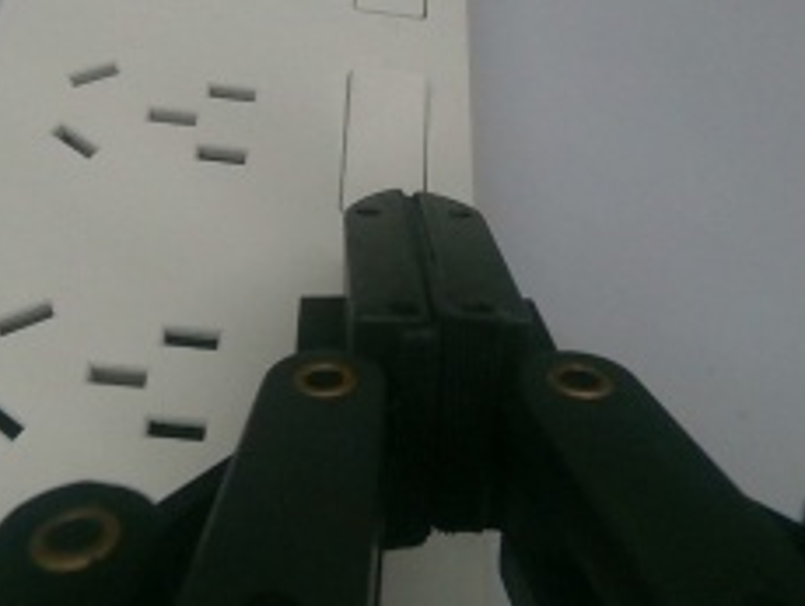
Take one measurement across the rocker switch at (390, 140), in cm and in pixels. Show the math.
Real span ≈ 1.3 cm
Endpoints: (348, 140), (425, 140)
Span in the image = 425 - 348 = 77 px
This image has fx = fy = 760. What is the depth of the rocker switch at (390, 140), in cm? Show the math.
Depth = focal length × real span / span in the image = 760 × 1.3 / 77 = 12.8 cm
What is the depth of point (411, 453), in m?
0.08
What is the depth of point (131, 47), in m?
0.13
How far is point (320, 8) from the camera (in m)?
0.14
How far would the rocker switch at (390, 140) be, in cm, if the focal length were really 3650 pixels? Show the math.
Depth = focal length × real span / span in the image = 3650 × 1.3 / 77 = 61.6 cm
